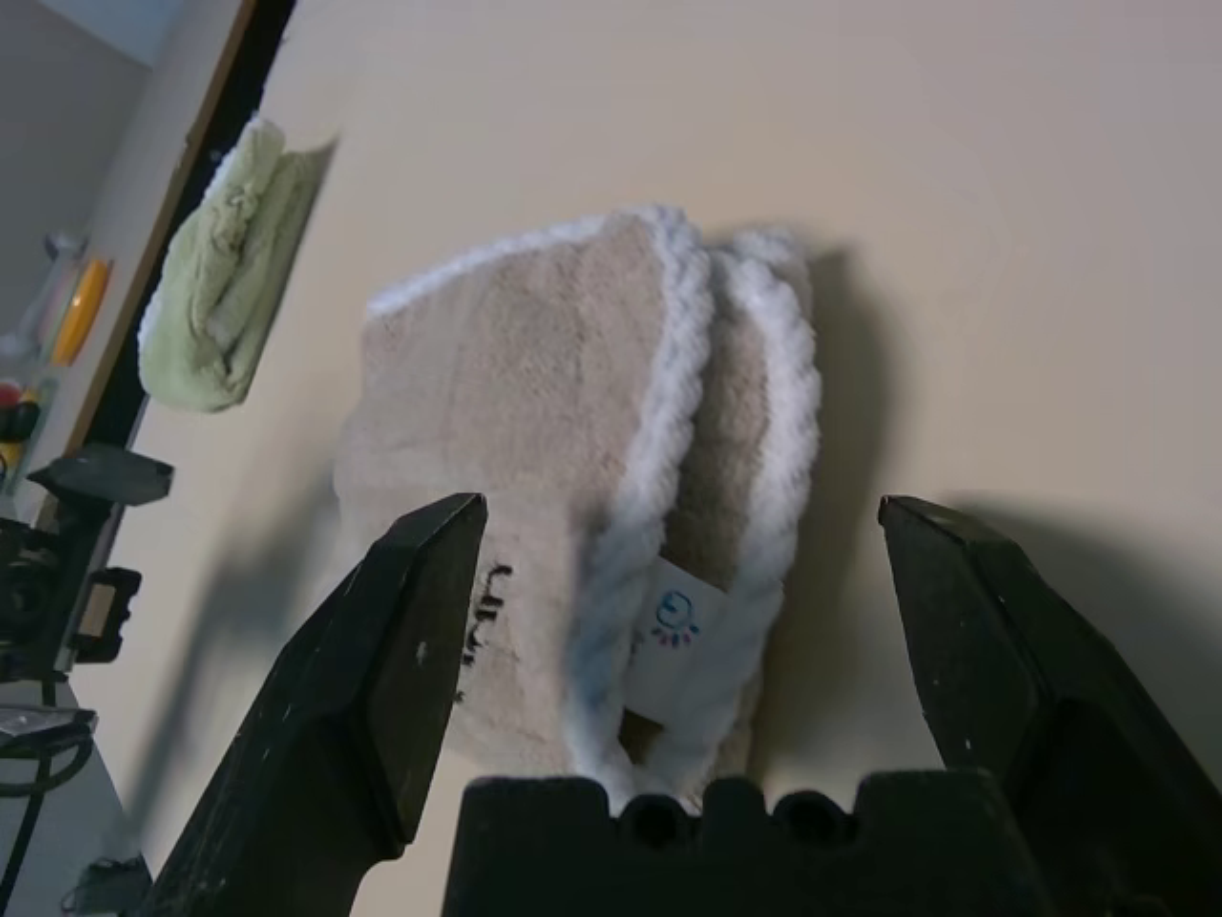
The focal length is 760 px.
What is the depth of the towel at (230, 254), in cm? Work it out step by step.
Physical size ~ 18.2 cm
Edges: (176, 406), (276, 127)
Size in pixels = sqrt((276 - 176)**2 + (406 - 127)**2) = 296 px
Depth = focal length * physical size / size in pixels = 760 * 18.2 / 296 = 46.7 cm
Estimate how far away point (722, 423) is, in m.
0.141
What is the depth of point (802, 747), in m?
0.132
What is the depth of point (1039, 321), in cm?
12.7
